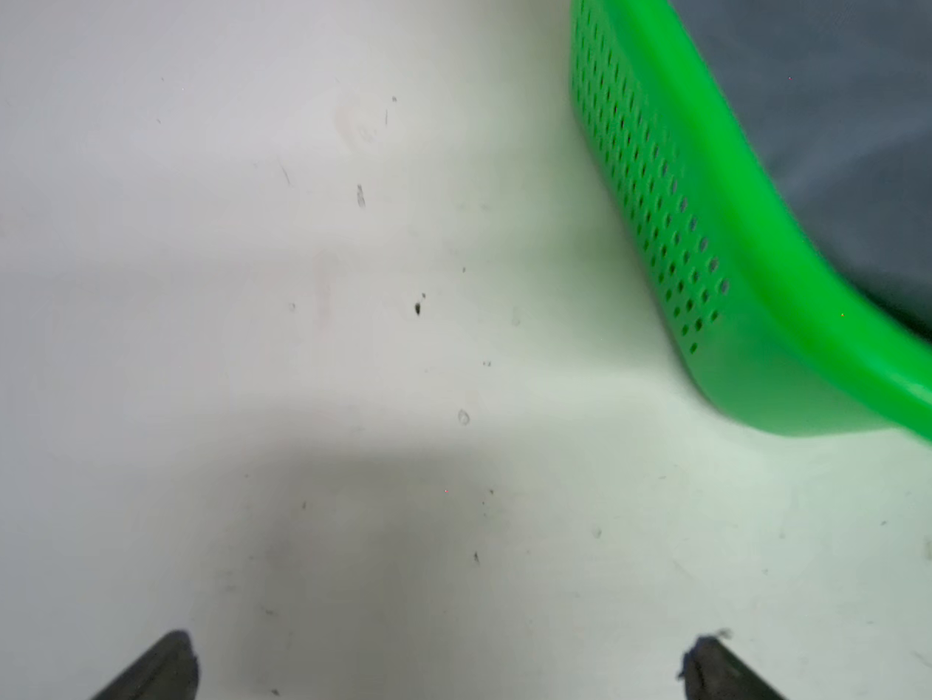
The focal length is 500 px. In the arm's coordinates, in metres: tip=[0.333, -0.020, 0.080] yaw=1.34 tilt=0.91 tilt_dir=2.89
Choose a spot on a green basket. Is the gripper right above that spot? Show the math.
Green basket: pixel (687, 170)
Going straight down, the gripper lands at: (443, 646)
Error right in the picture ≈ 0.060 m
Error up in the picture ≈ 0.100 m
Picture right, in the arm's axes = (cos(yaw), sin(yaw)) = (cos(1.34), sin(1.34)) = (0.229, 0.973)
Picture up, in the arm's axes = (-sin(yaw), cos(yaw)) = (-0.973, 0.229)
Move = error right * picture right + error up * picture up = 0.060 * (0.229, 0.973) + 0.100 * (-0.973, 0.229) = (-0.084, 0.081) m
Goal = tip + move = (0.333, -0.020) + (-0.084, 0.081) = (0.249, 0.061) m
Distance to move = sqrt((-0.084)^2 + 0.081^2) = 0.117 m
Lined up (within 0.02 m)? 0.117 >= 0.02, so no
